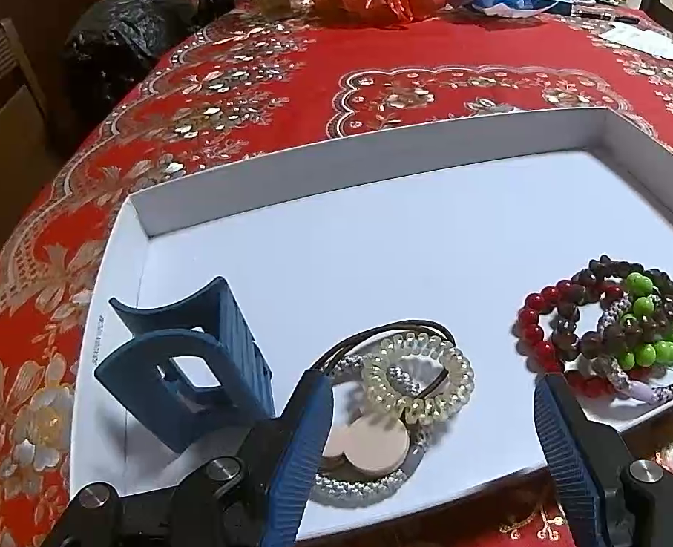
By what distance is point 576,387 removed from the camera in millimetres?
163

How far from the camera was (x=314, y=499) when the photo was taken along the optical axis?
6.09 inches

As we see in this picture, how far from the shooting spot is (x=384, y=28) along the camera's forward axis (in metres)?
0.567

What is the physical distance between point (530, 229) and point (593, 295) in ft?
0.205

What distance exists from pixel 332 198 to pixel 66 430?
0.205 metres

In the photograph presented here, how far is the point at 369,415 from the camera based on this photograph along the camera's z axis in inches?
6.47

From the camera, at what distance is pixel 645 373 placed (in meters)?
0.158

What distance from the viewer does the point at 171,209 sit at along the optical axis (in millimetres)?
276

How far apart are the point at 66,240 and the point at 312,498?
0.270 metres

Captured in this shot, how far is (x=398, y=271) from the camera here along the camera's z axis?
0.230 m

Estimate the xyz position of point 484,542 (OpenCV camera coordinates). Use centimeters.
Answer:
(4.7, 9.5, 13.3)

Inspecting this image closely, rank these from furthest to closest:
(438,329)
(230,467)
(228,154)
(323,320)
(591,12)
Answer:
(591,12) > (228,154) > (323,320) > (438,329) > (230,467)

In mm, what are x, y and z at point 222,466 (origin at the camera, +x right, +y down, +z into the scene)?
(-23, 36, 81)

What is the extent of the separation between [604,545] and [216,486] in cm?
6.8

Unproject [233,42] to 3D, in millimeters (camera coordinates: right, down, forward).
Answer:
(-165, -334, 603)

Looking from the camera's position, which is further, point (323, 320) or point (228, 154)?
point (228, 154)

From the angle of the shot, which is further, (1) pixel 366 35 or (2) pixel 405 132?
(1) pixel 366 35

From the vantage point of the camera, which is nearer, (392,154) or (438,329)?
(438,329)

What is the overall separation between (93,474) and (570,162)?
330 mm

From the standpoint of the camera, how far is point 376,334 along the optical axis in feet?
0.625

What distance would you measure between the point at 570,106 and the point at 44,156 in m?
0.868

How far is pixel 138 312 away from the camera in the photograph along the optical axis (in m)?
0.144

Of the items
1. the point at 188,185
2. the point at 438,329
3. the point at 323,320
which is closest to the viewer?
the point at 438,329
